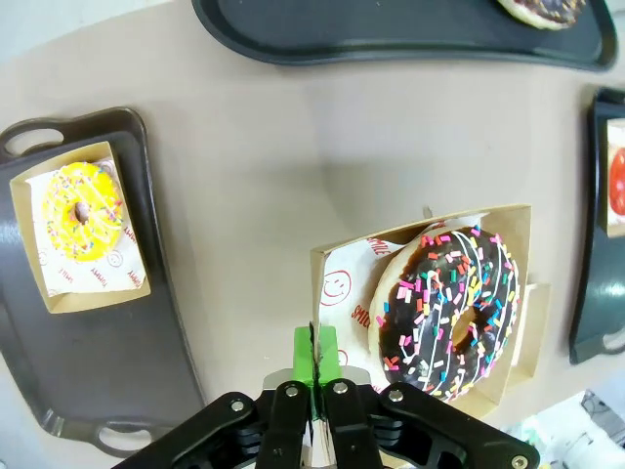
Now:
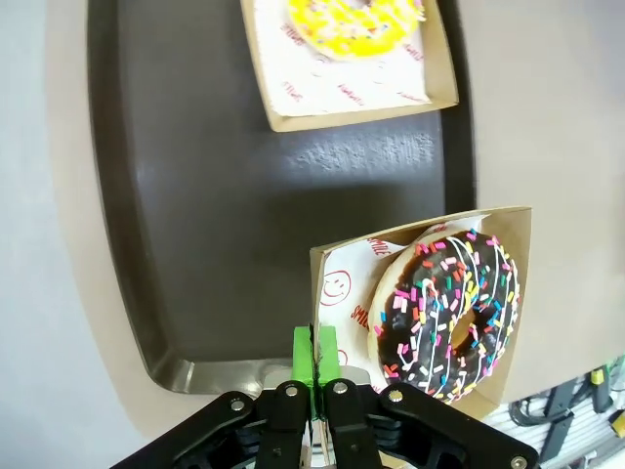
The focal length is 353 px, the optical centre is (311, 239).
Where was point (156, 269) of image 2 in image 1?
[31, 366]
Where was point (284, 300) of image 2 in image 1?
[98, 393]
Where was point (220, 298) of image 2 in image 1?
[66, 387]
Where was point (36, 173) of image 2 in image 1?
out of view
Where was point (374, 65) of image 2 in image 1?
[110, 253]
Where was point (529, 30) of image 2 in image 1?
[258, 184]
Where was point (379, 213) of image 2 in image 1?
[137, 350]
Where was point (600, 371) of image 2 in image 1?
hidden
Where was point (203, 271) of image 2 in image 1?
[53, 371]
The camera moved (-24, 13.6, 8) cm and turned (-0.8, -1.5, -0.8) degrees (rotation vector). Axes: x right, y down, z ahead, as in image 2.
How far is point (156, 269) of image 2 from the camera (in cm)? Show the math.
In image 1: (31, 366)
Lens distortion: too large to triangulate
Depth ≈ 27.9 cm
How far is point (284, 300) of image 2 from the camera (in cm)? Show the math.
In image 1: (98, 393)
Lens distortion: too large to triangulate
Depth ≈ 29.0 cm
